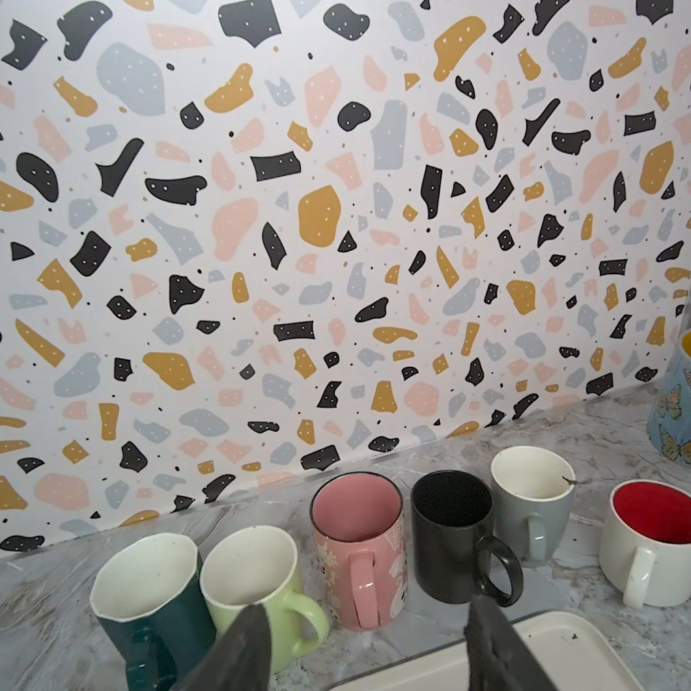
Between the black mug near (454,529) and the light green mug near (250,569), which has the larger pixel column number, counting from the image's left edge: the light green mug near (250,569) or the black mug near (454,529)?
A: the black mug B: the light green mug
A
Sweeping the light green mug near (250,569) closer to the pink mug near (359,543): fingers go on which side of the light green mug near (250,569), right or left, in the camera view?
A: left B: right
A
